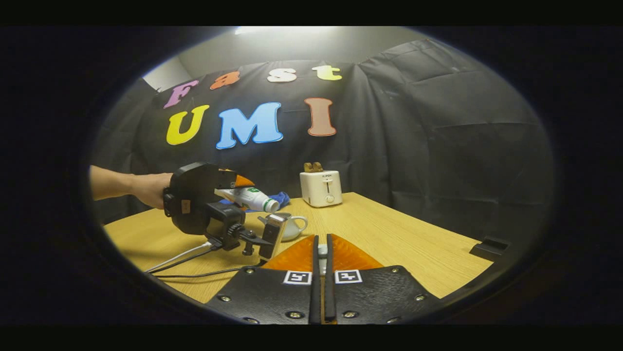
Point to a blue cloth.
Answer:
[280,197]

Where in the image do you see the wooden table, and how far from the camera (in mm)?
(389,239), 286 mm

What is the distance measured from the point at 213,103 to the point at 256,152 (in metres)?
0.471

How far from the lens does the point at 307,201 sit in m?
0.653

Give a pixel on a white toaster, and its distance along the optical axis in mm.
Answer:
(321, 187), 580 mm

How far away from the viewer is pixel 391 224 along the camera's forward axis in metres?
0.360

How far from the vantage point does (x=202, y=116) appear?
676 millimetres

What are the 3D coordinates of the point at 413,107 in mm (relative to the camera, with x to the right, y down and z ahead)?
(513, -453, 547)

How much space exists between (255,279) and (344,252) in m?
0.065

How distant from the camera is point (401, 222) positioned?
0.359m

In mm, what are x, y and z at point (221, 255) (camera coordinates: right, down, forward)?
(-175, 150, 267)

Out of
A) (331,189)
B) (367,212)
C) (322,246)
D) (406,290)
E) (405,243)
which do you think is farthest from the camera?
(331,189)

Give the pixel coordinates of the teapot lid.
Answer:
(321,252)

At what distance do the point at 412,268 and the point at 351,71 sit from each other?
3.757ft

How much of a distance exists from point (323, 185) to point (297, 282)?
0.522m

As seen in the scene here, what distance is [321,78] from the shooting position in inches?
28.64

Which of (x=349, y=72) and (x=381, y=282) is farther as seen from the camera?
(x=349, y=72)

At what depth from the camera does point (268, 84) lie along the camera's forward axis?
70.1cm

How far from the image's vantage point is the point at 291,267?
0.087 metres

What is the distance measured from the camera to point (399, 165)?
69.1 centimetres

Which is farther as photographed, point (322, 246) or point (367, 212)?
point (367, 212)

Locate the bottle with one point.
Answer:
(250, 197)
